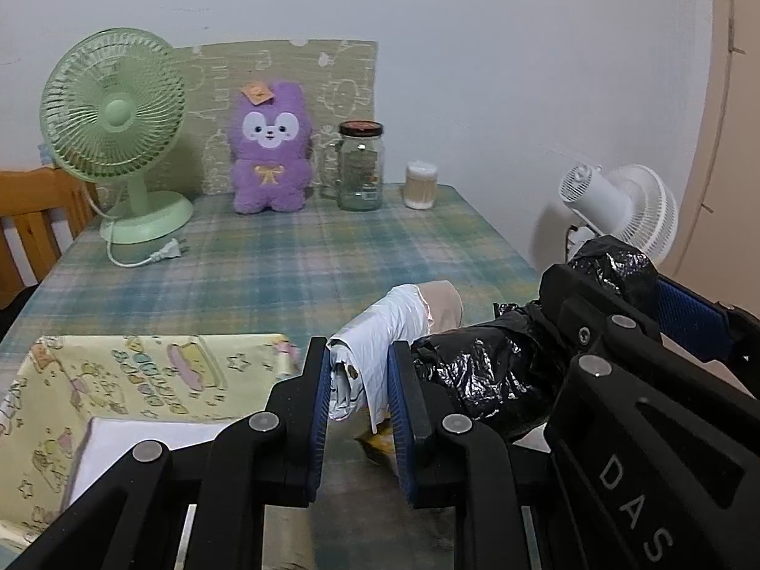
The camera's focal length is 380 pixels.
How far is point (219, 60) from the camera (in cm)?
57.1
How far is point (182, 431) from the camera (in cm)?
25.0
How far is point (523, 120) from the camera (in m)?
0.727
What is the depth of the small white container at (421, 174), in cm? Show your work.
Real span: about 8.3 cm
Opposite edges: (417, 209), (423, 161)
Apparent span = sqrt((423 - 417)^2 + (209 - 161)^2) = 48 px
Depth = focal length * real span / apparent span = 380 * 8.3 / 48 = 65.7 cm
